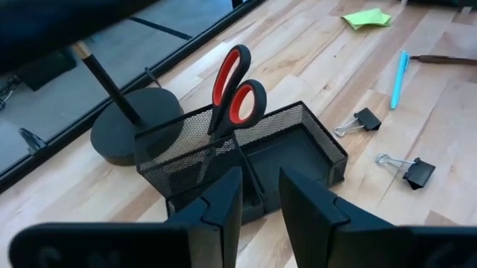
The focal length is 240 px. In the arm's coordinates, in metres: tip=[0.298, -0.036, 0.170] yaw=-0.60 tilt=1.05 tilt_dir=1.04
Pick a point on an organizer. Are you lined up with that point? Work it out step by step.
Organizer: at (288, 141)
Going straight down, the gripper lands at: (274, 266)
Error right in the picture ≈ 0.035 m
Error up in the picture ≈ 0.157 m
Picture right, in the arm's axes = (cos(yaw), sin(yaw)) = (cos(-0.60), sin(-0.60)) = (0.825, -0.565)
Picture up, in the arm's axes = (-sin(yaw), cos(yaw)) = (0.565, 0.825)
Move = error right × picture right + error up × picture up = 0.035 × (0.825, -0.565) + 0.157 × (0.565, 0.825) = (0.118, 0.110) m
New position = tip + move = (0.298, -0.036) + (0.118, 0.110) = (0.416, 0.074) m
Length of the move = √(0.118² + 0.110²) = 0.161 m
Lined up (within 0.02 m)? 0.161 ≥ 0.02, so no
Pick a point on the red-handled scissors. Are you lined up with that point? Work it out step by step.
Red-handled scissors: at (229, 92)
Going straight down, the gripper lands at: (274, 266)
Error right in the picture ≈ -0.027 m
Error up in the picture ≈ 0.121 m
Picture right, in the arm's axes = (cos(yaw), sin(yaw)) = (cos(-0.60), sin(-0.60)) = (0.825, -0.565)
Picture up, in the arm's axes = (-sin(yaw), cos(yaw)) = (0.565, 0.825)
Move = error right × picture right + error up × picture up = -0.027 × (0.825, -0.565) + 0.121 × (0.565, 0.825) = (0.046, 0.115) m
New position = tip + move = (0.298, -0.036) + (0.046, 0.115) = (0.344, 0.079) m
Length of the move = √(0.046² + 0.115²) = 0.124 m
Lined up (within 0.02 m)? 0.124 ≥ 0.02, so no
